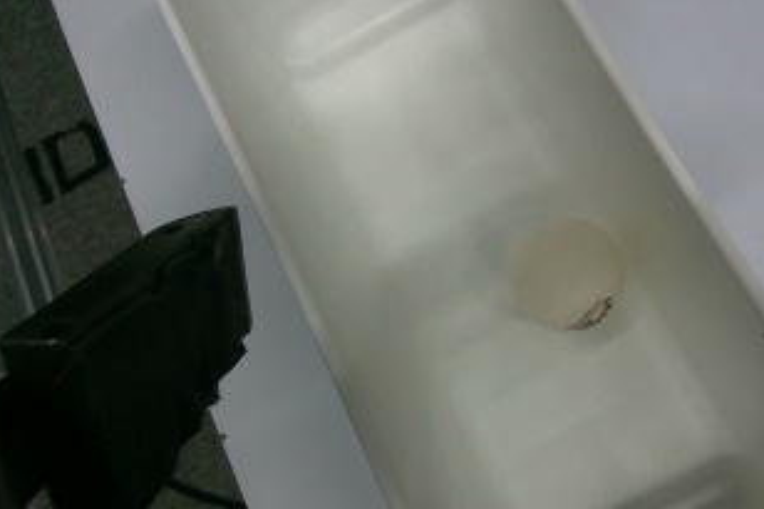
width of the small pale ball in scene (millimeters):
43
